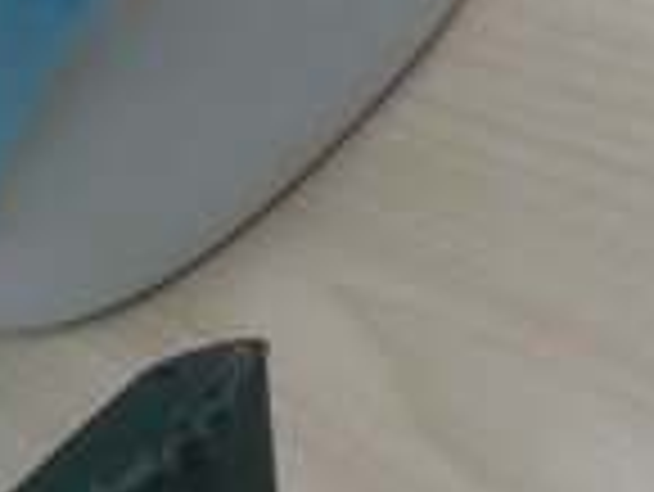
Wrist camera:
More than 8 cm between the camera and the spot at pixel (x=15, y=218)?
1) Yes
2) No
1)

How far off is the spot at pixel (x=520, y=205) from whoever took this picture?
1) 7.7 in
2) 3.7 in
1)

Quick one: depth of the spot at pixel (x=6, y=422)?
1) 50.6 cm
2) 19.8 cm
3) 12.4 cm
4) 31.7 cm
2)

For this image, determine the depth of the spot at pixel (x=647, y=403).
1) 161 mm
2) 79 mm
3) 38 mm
1)

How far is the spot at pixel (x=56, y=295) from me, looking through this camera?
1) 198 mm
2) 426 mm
1)

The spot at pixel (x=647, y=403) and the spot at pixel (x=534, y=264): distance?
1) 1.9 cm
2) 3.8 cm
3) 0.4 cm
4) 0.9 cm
2)

